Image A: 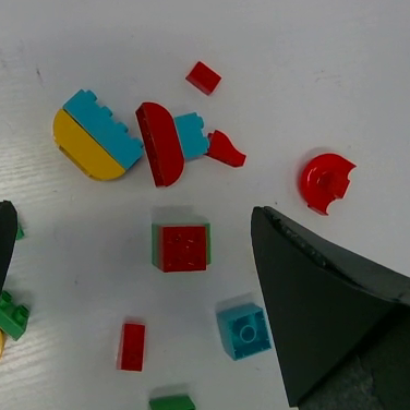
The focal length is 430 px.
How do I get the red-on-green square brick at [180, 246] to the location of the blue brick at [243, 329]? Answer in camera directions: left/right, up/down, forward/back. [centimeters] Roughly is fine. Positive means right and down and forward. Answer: [5, 7, 3]
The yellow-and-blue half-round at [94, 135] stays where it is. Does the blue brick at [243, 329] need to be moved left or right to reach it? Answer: left
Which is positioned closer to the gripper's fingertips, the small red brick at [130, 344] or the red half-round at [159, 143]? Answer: red half-round
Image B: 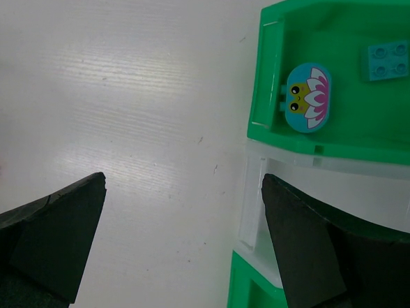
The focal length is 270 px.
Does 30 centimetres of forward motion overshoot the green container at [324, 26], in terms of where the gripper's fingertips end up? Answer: Yes.
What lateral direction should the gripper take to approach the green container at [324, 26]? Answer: right
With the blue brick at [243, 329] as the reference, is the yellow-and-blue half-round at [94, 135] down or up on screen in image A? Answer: up
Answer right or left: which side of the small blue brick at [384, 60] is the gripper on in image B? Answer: left
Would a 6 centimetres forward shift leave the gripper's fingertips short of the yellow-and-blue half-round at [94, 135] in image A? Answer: Yes.
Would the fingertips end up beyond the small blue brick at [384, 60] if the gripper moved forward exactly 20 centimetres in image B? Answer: Yes.
